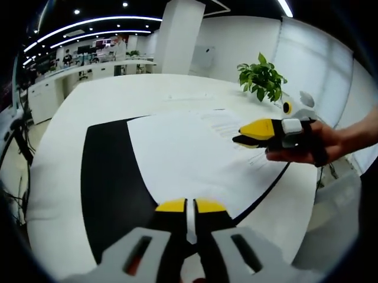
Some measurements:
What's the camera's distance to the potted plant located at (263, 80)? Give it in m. It's about 0.680 meters away.
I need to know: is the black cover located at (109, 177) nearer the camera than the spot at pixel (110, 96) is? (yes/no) Yes.
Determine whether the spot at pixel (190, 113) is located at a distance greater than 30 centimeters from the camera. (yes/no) Yes.
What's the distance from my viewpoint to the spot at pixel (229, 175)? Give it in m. It's about 0.211 meters away.
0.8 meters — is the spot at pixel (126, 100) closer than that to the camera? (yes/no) Yes.
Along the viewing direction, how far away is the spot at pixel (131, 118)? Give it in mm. Roughly 303 millimeters.
